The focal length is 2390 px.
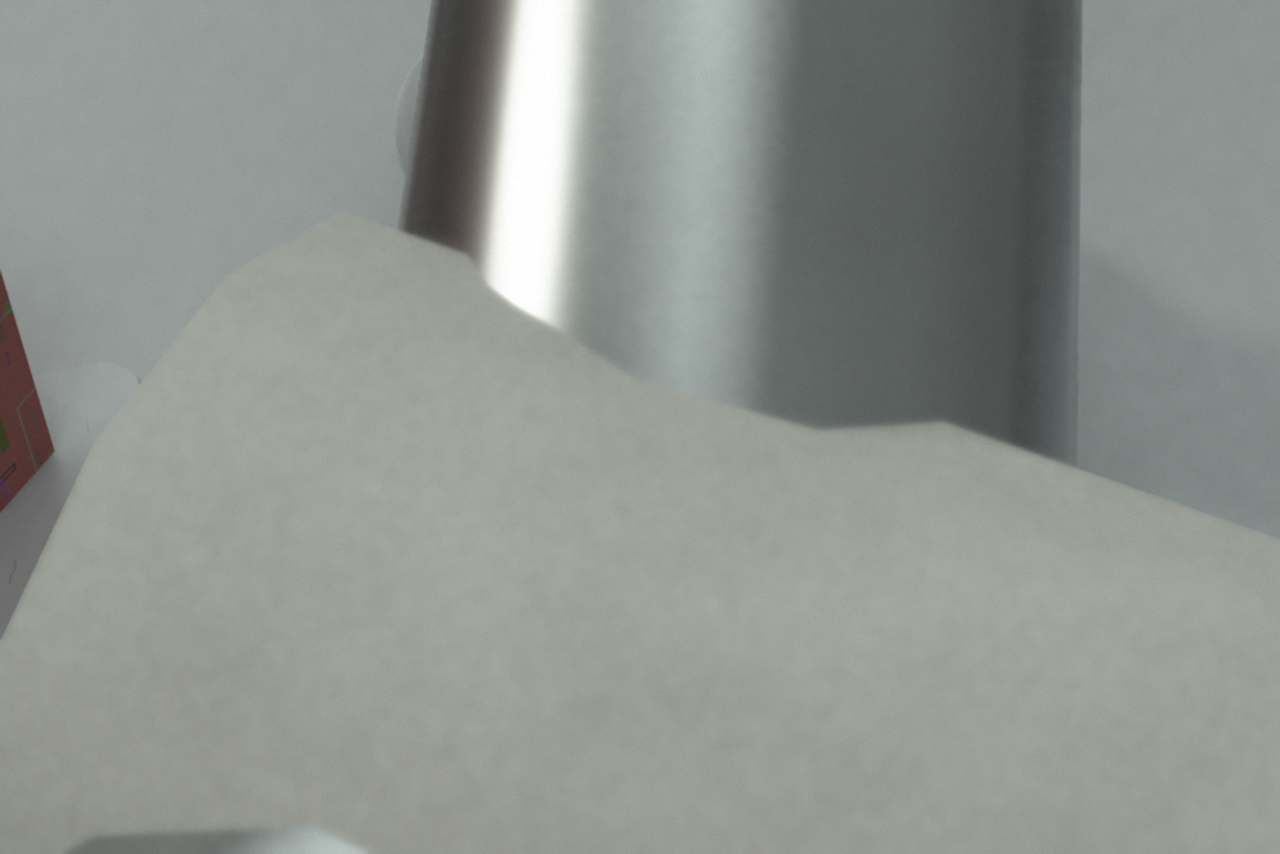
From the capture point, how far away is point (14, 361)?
53.6 cm

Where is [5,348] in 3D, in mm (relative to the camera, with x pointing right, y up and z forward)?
(-141, 17, 531)

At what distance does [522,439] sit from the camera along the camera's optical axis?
153 mm

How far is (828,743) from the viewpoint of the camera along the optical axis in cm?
13.9

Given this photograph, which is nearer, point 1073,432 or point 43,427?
point 1073,432

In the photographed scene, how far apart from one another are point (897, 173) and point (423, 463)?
42 millimetres

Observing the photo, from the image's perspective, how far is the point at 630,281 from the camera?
16.4cm

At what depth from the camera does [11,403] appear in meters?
0.542

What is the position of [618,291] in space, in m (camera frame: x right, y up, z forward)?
(-0.001, 0.009, 0.164)

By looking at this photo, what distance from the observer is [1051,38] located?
7.36 inches

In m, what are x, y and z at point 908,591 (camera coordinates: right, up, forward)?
(0.016, -0.010, 0.146)

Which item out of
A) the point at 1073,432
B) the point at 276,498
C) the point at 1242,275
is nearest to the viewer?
the point at 276,498

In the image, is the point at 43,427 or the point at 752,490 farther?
the point at 43,427

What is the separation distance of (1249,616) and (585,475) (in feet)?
0.138

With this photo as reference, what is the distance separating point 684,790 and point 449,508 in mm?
24

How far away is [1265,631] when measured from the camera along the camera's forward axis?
146 millimetres

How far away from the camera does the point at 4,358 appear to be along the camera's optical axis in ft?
1.746

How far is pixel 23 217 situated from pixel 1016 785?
0.520 meters

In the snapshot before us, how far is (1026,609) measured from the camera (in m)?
0.145

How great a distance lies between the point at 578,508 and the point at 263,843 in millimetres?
28

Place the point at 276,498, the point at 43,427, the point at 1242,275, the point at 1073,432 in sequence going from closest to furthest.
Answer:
the point at 276,498, the point at 1073,432, the point at 43,427, the point at 1242,275
